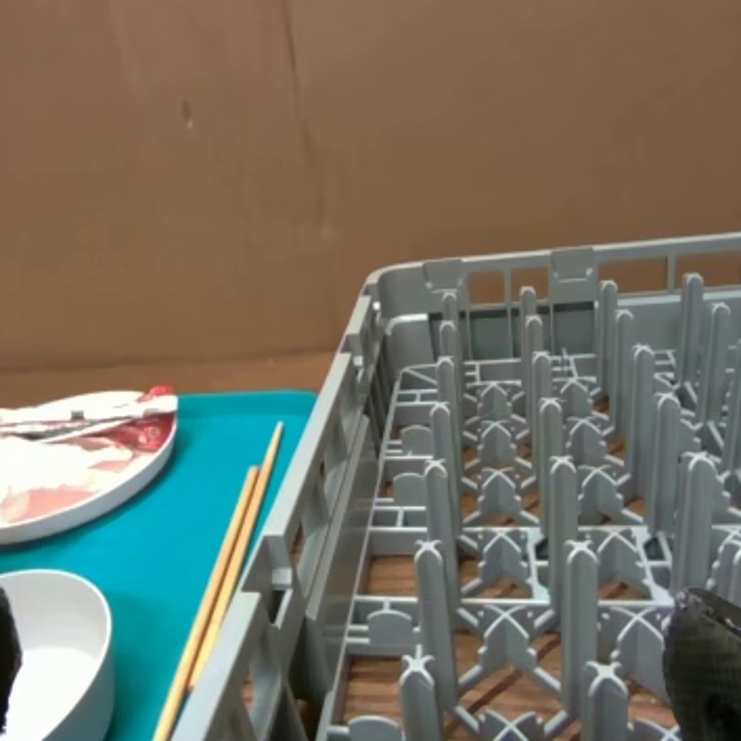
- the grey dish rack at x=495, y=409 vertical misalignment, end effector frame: Down 143 mm.
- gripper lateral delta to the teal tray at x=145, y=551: Left 118 mm.
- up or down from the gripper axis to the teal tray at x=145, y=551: Down.
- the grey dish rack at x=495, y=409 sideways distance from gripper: Right 105 mm.
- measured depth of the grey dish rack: 465 mm.
